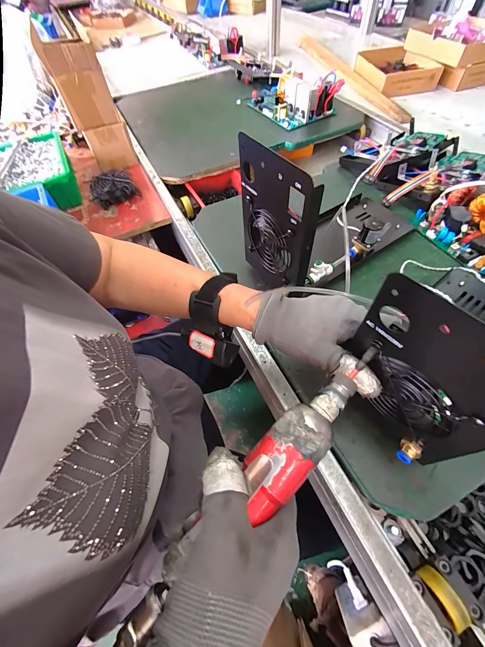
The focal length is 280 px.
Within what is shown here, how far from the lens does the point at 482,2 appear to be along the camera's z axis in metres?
0.958

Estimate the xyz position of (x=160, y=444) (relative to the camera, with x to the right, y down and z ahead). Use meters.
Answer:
(-0.092, 0.136, 0.310)

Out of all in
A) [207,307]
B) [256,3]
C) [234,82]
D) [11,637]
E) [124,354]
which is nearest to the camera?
[11,637]

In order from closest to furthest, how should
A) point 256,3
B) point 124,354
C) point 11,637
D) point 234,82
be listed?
point 11,637
point 124,354
point 234,82
point 256,3

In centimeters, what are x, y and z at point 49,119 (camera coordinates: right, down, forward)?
(-52.8, -55.7, 75.7)

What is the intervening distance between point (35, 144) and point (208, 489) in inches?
33.44

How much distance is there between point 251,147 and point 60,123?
762 mm

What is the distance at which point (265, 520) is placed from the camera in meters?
0.186

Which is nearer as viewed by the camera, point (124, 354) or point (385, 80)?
point (124, 354)

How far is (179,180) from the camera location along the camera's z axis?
2.118ft

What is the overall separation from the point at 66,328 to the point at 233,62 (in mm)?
1106

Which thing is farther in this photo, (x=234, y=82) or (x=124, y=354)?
(x=234, y=82)

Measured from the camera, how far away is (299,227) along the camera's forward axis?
0.997 feet

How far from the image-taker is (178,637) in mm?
145

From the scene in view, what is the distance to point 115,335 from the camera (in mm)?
258

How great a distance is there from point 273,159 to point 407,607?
43.4 centimetres

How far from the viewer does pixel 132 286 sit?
1.037 feet

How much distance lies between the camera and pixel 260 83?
34.06 inches

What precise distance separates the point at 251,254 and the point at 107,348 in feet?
0.867

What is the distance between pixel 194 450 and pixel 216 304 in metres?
0.244

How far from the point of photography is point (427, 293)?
174mm

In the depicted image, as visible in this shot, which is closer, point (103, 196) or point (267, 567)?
point (267, 567)

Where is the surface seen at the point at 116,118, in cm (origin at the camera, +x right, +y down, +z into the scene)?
(-28.4, -46.1, 62.4)
